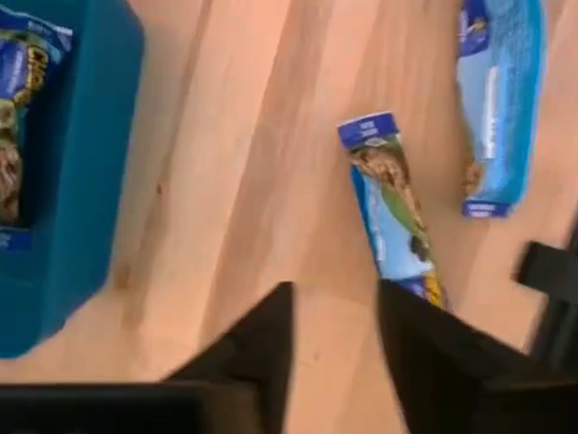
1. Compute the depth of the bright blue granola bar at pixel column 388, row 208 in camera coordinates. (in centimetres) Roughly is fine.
19 centimetres
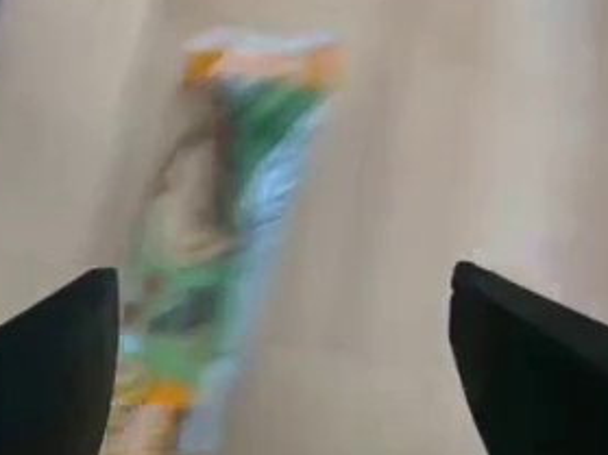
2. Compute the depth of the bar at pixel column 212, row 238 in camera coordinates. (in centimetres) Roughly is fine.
15 centimetres
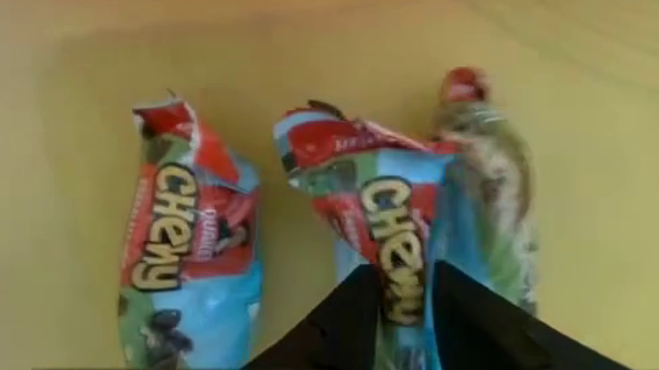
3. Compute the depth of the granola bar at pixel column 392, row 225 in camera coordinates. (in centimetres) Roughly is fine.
10 centimetres
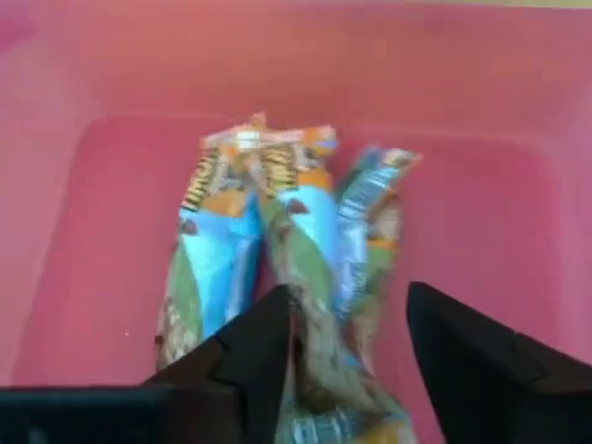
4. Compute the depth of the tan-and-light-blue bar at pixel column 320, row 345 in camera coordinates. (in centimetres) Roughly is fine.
11 centimetres
